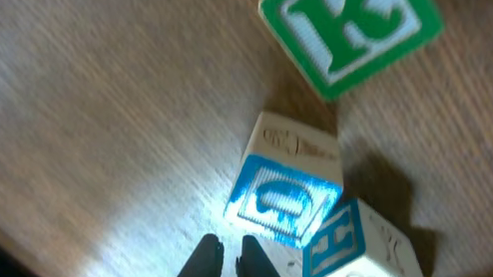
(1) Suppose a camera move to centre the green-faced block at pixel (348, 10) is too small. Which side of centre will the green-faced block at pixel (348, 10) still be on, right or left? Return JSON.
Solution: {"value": "right"}
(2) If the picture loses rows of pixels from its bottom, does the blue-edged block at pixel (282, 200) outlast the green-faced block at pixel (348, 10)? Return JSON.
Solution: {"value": "no"}
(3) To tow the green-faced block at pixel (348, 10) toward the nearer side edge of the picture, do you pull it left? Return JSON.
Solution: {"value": "no"}
